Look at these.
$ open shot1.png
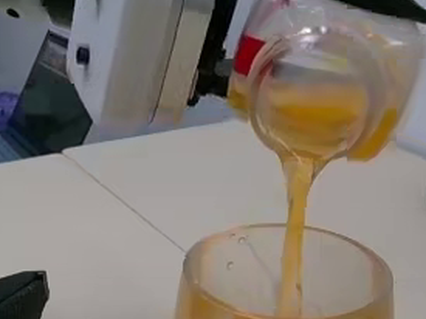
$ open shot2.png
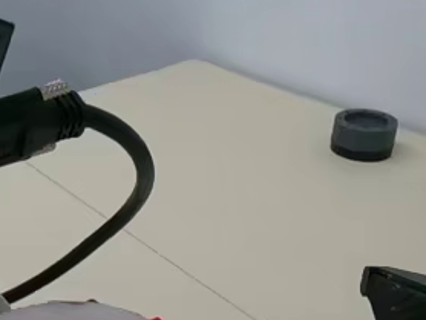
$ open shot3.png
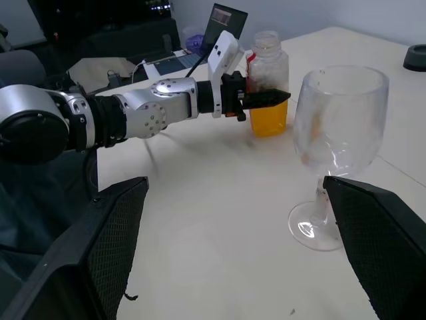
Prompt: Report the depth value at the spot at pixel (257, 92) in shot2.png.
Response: Close to 80.4 cm.

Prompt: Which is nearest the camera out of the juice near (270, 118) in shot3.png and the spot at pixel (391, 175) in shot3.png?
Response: The closer one is the spot at pixel (391, 175) in shot3.png.

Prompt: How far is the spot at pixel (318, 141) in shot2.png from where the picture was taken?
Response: 68.7 cm or so.

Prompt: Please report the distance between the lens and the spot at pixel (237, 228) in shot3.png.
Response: I'd say 31.0 cm.

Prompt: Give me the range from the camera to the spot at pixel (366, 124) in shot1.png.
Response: 18.4 cm, roughly.

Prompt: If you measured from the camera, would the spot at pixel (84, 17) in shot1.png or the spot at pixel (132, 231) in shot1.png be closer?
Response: The spot at pixel (84, 17) in shot1.png is closer.

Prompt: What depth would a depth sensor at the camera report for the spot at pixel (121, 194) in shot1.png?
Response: About 62.5 cm from the camera.

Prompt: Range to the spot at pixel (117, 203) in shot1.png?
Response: The spot at pixel (117, 203) in shot1.png sits about 60.6 cm away.

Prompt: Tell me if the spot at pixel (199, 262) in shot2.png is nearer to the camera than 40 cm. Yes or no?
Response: No.

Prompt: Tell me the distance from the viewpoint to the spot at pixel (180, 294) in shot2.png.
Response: The camera is 43.7 cm from the spot at pixel (180, 294) in shot2.png.

